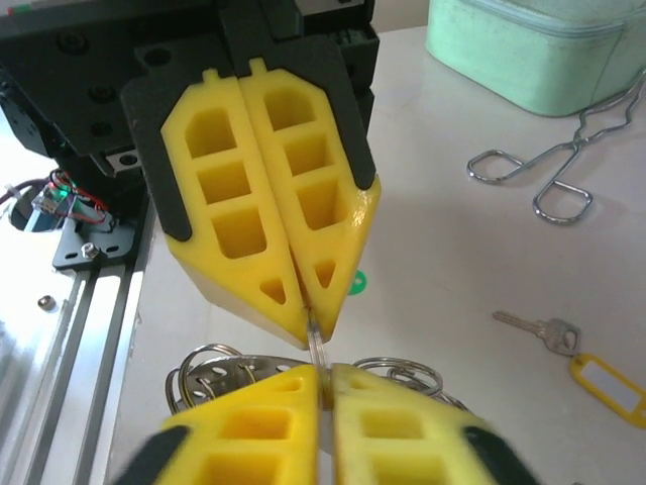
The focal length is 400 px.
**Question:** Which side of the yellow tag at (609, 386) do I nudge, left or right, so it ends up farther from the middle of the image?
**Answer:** left

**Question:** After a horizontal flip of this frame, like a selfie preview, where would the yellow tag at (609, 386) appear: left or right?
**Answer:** left

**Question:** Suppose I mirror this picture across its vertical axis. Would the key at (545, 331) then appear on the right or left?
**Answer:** left

